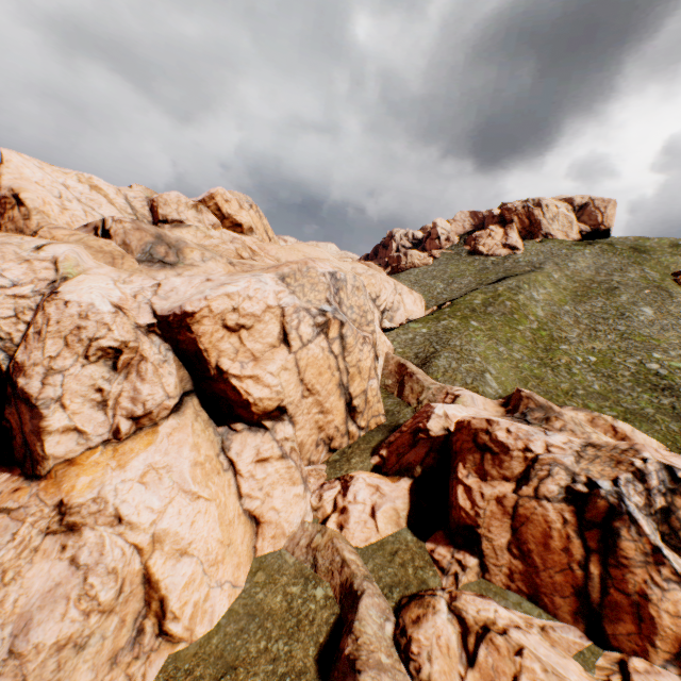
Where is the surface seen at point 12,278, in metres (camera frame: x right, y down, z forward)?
(-20.76, -3.94, 21.53)

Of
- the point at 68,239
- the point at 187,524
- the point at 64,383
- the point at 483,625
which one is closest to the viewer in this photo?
the point at 483,625

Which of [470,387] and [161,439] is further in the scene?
[470,387]

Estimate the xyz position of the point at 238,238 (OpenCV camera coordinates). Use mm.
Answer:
(-11555, -11555, 38719)

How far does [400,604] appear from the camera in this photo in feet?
53.3

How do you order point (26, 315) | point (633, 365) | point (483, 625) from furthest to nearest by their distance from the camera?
point (633, 365)
point (26, 315)
point (483, 625)

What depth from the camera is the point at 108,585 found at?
13.9 m

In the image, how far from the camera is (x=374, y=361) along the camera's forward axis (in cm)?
3212

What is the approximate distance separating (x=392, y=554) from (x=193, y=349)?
55.0ft

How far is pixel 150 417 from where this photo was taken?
1939 cm

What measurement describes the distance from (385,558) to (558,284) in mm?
61433

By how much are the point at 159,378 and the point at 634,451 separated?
2676 centimetres

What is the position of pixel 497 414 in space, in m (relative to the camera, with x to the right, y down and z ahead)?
(14.35, 6.76, 31.12)

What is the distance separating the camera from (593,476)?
17562 mm

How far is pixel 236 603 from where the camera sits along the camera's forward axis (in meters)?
16.7

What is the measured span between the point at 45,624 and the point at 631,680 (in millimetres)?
22324

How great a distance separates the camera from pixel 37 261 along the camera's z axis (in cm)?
2242

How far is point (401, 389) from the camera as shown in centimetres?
3562

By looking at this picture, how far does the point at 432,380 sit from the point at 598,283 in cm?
4755

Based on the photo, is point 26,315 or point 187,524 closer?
point 187,524

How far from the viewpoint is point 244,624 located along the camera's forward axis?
51.8ft

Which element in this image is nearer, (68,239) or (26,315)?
(26,315)

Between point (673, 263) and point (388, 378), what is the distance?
70331mm
